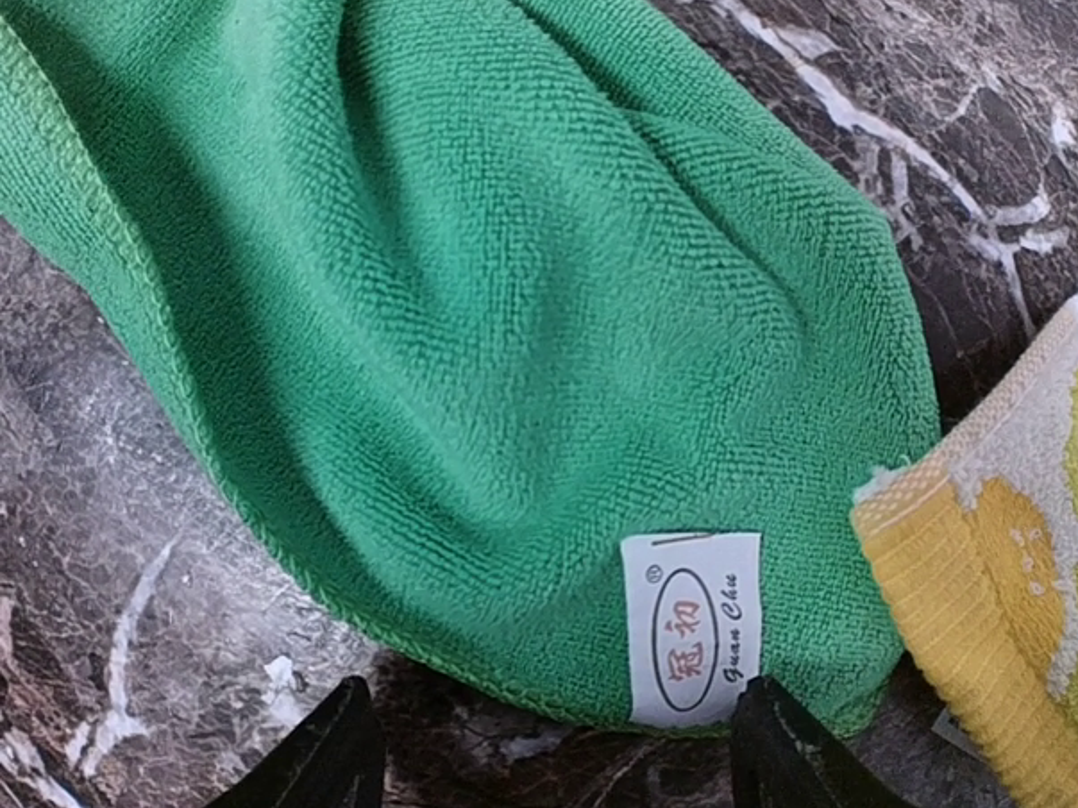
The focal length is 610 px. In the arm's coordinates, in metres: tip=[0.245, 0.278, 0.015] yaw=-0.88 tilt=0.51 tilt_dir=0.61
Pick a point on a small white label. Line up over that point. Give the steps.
Small white label: pixel (689, 583)
Spot straight below the gripper: (557, 708)
Error right in the picture ≈ 0.023 m
Error up in the picture ≈ 0.021 m
Picture right, in the arm's axes = (cos(yaw), sin(yaw)) = (cos(-0.88), sin(-0.88)) = (0.637, -0.771)
Picture up, in the arm's axes = (-sin(yaw), cos(yaw)) = (0.771, 0.637)
Move = error right × picture right + error up × picture up = 0.023 × (0.637, -0.771) + 0.021 × (0.771, 0.637) = (0.031, -0.004) m
Goal = tip + move = (0.245, 0.278) + (0.031, -0.004) = (0.276, 0.274) m
Distance to move = √(0.031² + (-0.004)²) = 0.031 m
Lined up already (within 0.02 m)? 0.031 ≥ 0.02, so no
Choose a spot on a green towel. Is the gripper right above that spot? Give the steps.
Green towel: pixel (483, 288)
Spot straight below the gripper: (557, 708)
Error right in the picture ≈ -0.011 m
Error up in the picture ≈ 0.067 m
Picture right, in the arm's axes = (cos(yaw), sin(yaw)) = (cos(-0.88), sin(-0.88)) = (0.637, -0.771)
Picture up, in the arm's axes = (-sin(yaw), cos(yaw)) = (0.771, 0.637)
Move = error right × picture right + error up × picture up = -0.011 × (0.637, -0.771) + 0.067 × (0.771, 0.637) = (0.045, 0.051) m
Goal = tip + move = (0.245, 0.278) + (0.045, 0.051) = (0.290, 0.329) m
Distance to move = √(0.045² + 0.051²) = 0.068 m
Lined up (within 0.02 m)? 0.068 ≥ 0.02, so no
